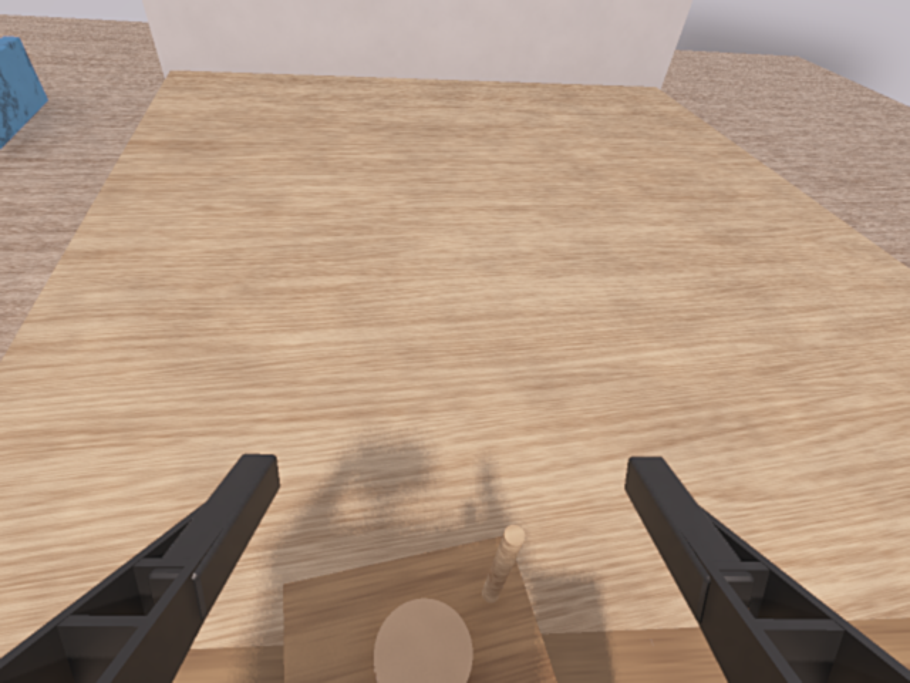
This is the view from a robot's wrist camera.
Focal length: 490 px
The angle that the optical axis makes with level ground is 44°.
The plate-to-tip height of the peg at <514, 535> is 61 millimeters.
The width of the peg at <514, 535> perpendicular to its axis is 8 millimeters.
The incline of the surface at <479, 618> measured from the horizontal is 0°.
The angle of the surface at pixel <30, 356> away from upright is 90°.
